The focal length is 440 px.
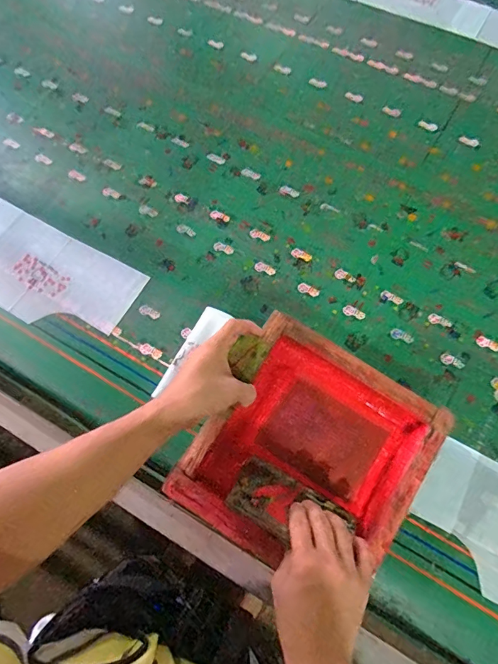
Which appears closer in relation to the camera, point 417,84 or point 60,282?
point 60,282

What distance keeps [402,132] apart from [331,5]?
361 mm

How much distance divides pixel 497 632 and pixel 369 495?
204 mm

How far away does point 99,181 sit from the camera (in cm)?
76.3

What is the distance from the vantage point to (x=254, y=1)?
0.92 metres

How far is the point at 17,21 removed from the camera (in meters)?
0.93

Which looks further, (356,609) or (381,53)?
(381,53)

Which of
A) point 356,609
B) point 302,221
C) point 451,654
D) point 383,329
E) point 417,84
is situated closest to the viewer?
point 356,609

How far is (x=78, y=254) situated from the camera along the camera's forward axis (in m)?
0.71

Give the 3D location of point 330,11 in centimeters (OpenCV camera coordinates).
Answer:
(16.7, -65.8, 90.8)

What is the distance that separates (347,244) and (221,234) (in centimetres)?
20.3

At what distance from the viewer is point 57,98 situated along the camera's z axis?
0.85 meters

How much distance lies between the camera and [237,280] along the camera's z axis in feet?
2.27

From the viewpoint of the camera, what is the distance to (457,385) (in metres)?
0.61

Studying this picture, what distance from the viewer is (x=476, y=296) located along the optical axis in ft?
2.18

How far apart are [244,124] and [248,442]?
57.2 cm

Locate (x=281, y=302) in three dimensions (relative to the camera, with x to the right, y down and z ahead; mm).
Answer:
(49, -44, 672)

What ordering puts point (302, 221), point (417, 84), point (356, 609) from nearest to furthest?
point (356, 609)
point (302, 221)
point (417, 84)

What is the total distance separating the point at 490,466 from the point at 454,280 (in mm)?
274

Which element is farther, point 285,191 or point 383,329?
point 285,191

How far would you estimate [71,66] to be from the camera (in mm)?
880

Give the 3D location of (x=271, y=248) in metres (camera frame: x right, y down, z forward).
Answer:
(0.036, -0.135, 0.708)

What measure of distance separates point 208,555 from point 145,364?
26.7cm
